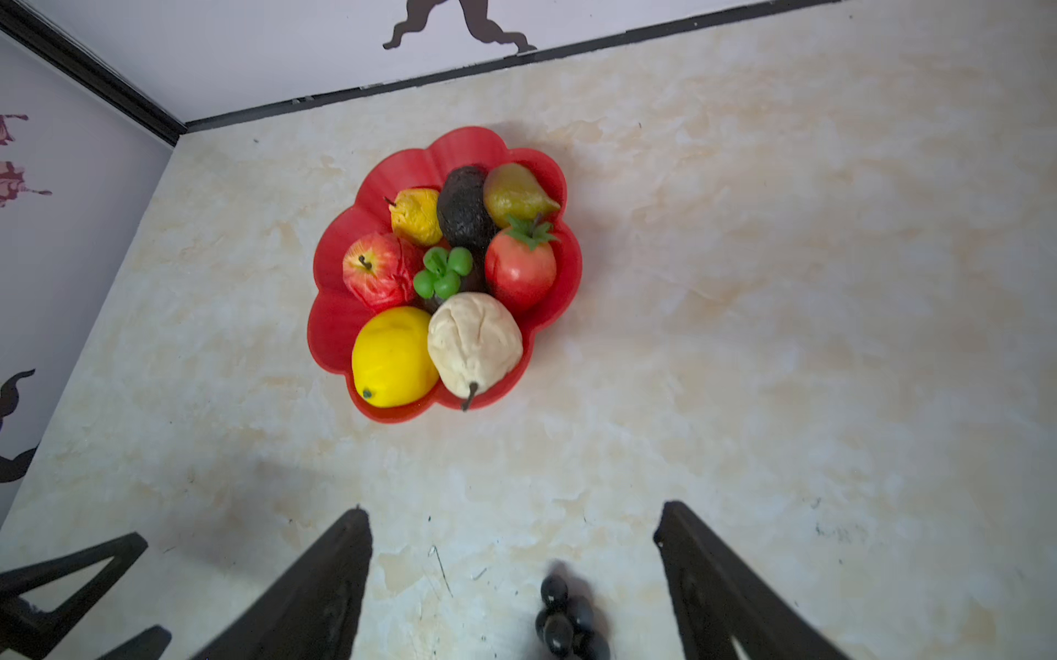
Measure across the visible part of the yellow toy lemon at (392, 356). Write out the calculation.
Actual span ≈ 7.0 cm
Edges: (386, 310), (400, 405)
Apparent span = √((400 - 386)² + (405 - 310)²) = 96 px
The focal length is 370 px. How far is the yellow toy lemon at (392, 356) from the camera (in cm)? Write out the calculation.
Distance from the camera = focal length · actual span / apparent span = 370 · 7.0 / 96 = 27.0 cm
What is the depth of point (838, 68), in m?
0.313
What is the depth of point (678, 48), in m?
0.368
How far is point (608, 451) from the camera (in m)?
0.275
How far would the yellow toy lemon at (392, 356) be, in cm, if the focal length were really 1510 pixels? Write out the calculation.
Distance from the camera = focal length · actual span / apparent span = 1510 · 7.0 / 96 = 110.1 cm
